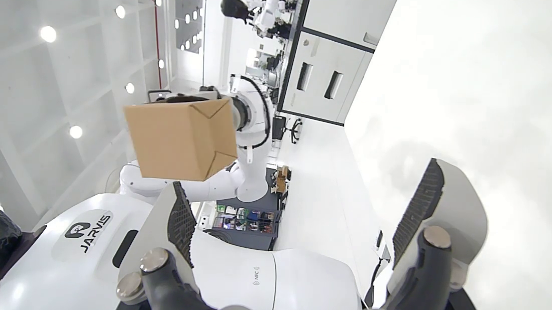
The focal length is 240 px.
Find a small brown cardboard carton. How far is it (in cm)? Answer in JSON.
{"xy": [179, 139], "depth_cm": 24.6}
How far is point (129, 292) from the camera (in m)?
0.073
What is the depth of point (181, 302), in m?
0.066
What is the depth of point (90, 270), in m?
0.331
